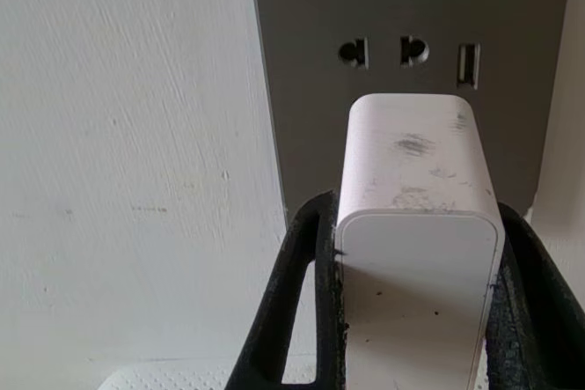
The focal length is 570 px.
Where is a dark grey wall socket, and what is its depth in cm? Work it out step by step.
Pixel: (434, 29)
Opposite edges: (269, 97), (552, 84)
Span in the image = sqrt((552 - 269)^2 + (97 - 84)^2) = 283 px
Actual span: about 8.1 cm
Depth = focal length * actual span / span in the image = 570 * 8.1 / 283 = 16.3 cm
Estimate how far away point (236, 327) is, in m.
0.236
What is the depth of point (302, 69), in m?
0.158
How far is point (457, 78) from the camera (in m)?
0.161
